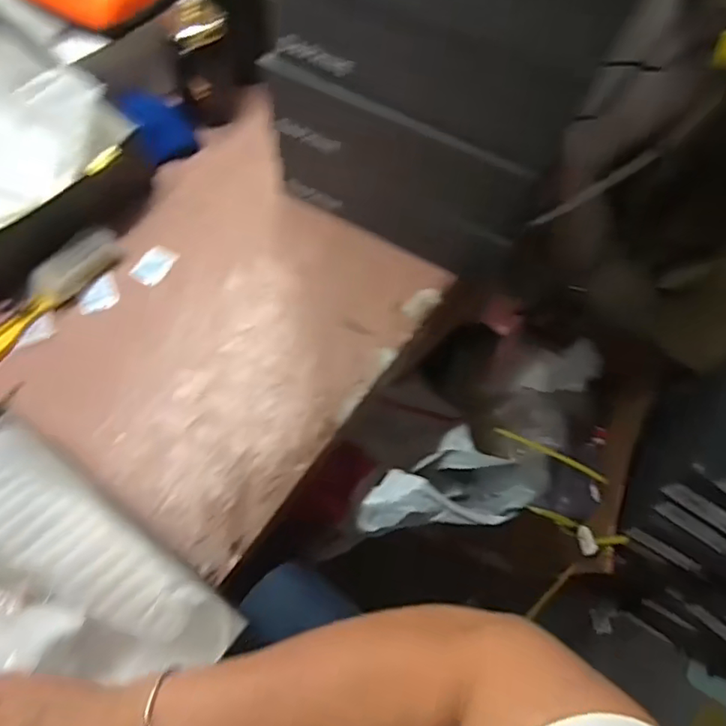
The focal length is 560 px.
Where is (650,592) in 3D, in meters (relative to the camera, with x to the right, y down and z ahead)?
(0.547, 0.437, 1.137)

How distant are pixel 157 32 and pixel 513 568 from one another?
0.983m

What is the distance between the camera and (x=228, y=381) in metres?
0.606

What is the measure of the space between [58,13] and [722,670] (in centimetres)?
155.3

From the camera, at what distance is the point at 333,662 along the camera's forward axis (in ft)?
1.057

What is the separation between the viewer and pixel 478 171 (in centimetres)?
54.7

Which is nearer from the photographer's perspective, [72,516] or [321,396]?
[72,516]

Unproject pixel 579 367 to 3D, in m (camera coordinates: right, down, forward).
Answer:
(0.354, 0.002, 0.953)

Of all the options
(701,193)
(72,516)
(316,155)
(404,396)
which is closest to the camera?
(72,516)

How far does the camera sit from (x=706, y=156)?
665 millimetres

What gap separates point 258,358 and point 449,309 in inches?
9.93

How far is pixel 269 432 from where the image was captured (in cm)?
57.8

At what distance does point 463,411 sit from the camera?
920 millimetres

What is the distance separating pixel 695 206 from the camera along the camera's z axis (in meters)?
0.698

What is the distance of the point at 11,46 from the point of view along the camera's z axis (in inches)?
26.63

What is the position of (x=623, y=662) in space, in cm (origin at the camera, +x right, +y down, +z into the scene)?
(53.4, 61.6, 122.9)

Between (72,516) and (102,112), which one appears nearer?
(72,516)

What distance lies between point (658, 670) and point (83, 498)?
1.221m

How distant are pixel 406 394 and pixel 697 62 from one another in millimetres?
565

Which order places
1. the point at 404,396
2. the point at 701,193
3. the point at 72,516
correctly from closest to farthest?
the point at 72,516 → the point at 701,193 → the point at 404,396

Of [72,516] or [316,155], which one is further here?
[316,155]

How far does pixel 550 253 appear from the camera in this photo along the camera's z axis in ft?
2.998

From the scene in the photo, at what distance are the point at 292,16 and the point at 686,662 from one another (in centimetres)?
134.3
